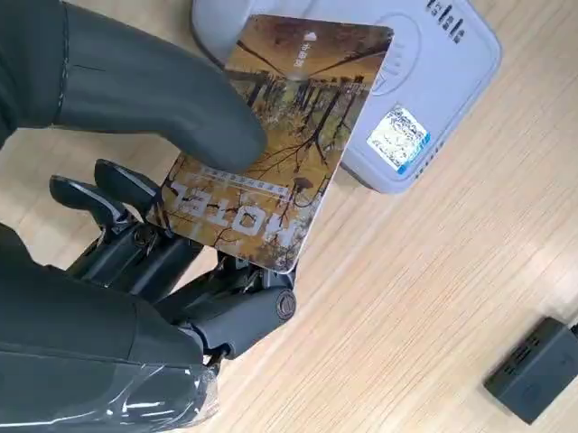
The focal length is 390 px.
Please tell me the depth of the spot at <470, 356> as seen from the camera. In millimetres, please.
279
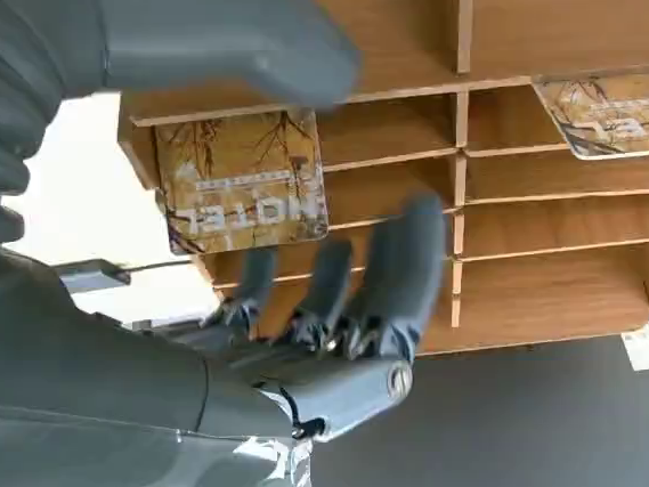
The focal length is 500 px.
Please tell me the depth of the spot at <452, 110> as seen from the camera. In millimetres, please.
161
